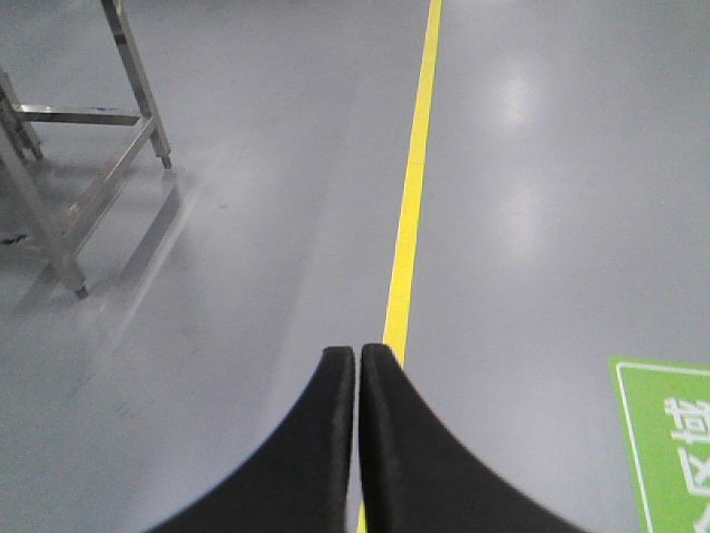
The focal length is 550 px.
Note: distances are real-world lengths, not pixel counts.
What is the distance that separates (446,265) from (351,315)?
11.96 inches

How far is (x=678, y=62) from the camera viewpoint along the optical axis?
2.21 m

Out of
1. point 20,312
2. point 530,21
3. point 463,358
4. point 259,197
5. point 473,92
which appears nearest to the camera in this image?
point 463,358

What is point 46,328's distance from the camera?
139.7cm

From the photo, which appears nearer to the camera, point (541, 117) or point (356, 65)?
point (541, 117)

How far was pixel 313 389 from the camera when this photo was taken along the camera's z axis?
0.09 m

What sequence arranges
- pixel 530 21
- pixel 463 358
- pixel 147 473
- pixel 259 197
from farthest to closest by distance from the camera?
pixel 530 21 > pixel 259 197 > pixel 463 358 > pixel 147 473

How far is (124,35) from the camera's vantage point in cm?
151.1

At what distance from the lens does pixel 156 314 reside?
4.642ft

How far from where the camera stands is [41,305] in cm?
145.2

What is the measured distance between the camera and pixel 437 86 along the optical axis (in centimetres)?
214.8

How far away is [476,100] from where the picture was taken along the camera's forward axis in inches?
81.43

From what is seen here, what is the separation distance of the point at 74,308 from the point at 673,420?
4.690 feet

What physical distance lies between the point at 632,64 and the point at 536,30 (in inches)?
17.73

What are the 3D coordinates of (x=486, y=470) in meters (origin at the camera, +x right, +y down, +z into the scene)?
(0.017, 0.026, 0.072)

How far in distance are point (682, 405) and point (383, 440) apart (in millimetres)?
1343

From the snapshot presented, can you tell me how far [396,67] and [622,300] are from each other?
4.427 feet

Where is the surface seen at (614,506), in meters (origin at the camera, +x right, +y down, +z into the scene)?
(0.486, 0.451, 1.060)

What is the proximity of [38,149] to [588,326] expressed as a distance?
1.83 m

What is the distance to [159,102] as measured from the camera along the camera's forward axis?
2131 millimetres

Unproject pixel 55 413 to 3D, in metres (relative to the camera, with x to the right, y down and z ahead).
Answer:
(-0.656, 0.323, 1.234)

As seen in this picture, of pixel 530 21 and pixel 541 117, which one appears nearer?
pixel 541 117

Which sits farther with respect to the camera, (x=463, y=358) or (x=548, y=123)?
(x=548, y=123)
